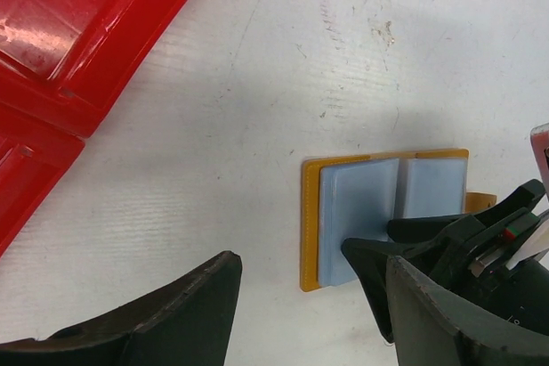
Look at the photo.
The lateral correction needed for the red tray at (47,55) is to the left.
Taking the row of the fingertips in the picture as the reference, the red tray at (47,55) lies above it.
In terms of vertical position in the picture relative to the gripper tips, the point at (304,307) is further down.
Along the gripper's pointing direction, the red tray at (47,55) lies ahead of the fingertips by 91 mm.
